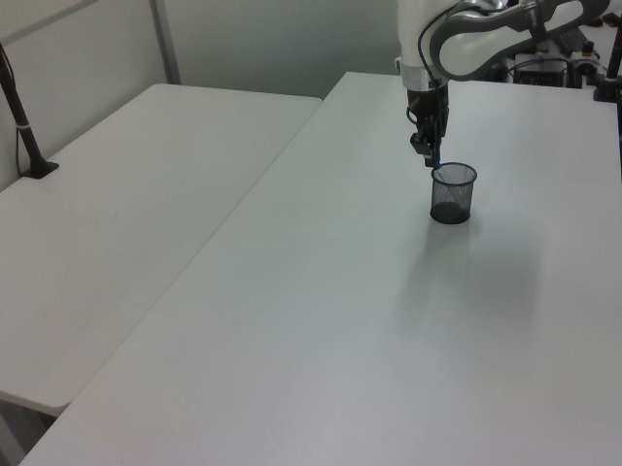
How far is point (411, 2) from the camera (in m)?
0.969
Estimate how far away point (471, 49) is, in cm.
89.3
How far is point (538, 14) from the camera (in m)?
0.847
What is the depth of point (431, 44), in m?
0.933
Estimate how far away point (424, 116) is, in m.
1.100
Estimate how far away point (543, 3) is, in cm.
84.0
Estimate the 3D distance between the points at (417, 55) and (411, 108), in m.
0.112
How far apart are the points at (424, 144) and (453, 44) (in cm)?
24.6
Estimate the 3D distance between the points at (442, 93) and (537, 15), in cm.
25.1
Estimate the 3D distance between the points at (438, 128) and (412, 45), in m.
0.199
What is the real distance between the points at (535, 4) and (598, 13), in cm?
8.7
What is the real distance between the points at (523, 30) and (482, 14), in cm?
8.4
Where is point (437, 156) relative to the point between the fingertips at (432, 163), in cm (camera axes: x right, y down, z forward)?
0.9, -1.3, -0.6
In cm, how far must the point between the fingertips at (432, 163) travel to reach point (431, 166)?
2.2
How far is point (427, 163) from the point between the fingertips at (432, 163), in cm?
2.5
